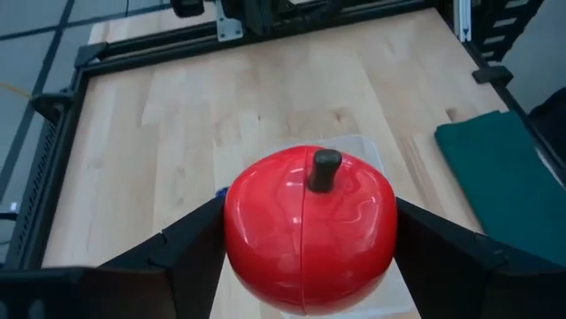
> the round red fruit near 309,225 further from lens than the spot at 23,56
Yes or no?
no
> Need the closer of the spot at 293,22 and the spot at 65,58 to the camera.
the spot at 293,22
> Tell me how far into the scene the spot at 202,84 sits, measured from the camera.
0.515 m
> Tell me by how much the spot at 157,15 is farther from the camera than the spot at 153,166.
0.167 m
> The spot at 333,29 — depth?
0.549 m
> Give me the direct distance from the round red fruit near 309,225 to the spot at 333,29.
0.551 m
